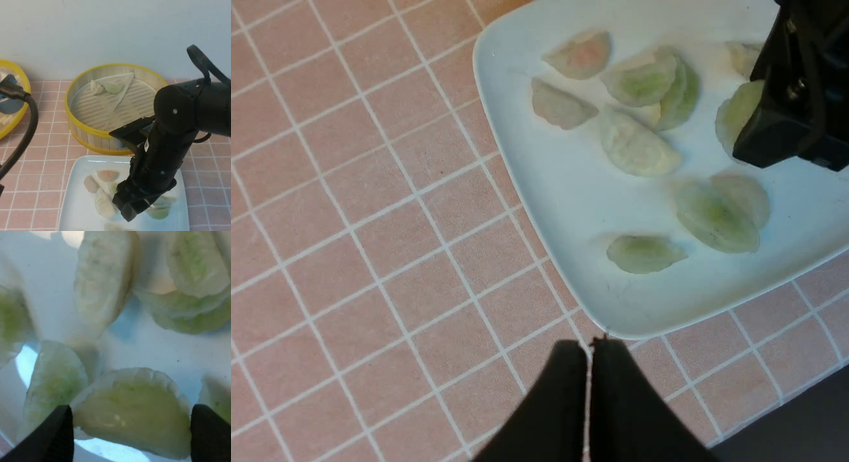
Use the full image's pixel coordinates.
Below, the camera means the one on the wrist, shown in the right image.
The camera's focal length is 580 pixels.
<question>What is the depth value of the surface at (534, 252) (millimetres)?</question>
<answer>Depth: 382 millimetres.</answer>
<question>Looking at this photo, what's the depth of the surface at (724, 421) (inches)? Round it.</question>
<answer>Roughly 14 inches.</answer>
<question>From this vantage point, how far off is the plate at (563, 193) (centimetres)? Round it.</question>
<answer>38 centimetres.</answer>
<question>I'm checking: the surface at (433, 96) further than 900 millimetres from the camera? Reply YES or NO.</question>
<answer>NO.</answer>
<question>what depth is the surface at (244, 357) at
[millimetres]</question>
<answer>Close to 371 millimetres.</answer>
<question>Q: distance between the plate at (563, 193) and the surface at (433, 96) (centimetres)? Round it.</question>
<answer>It comes to 11 centimetres.</answer>
